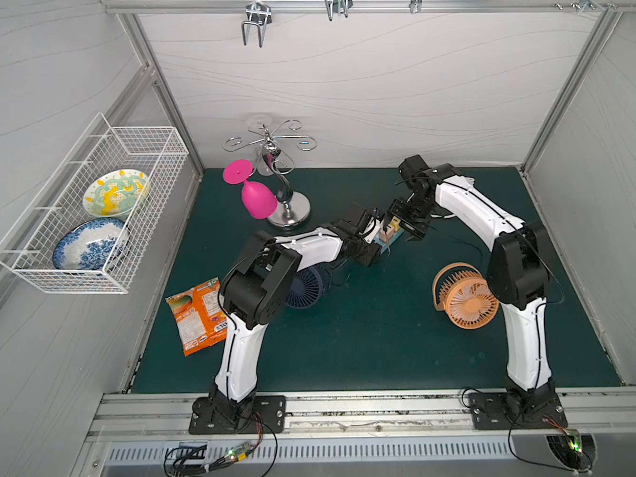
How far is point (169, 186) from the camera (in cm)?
74.6
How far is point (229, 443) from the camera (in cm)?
71.9
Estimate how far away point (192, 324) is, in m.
0.86
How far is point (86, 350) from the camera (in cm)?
75.2
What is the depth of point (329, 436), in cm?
72.7
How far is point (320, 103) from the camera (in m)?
1.10
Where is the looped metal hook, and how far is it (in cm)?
(338, 0), 78.2 cm
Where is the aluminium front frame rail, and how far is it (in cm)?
(119, 417), 76.0 cm
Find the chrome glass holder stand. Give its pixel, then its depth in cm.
(292, 209), 111.9 cm
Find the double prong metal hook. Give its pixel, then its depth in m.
(259, 13), 0.803 m
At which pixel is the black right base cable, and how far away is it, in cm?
(572, 471), 69.1 cm
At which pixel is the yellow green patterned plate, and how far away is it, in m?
(109, 194), 0.708 m
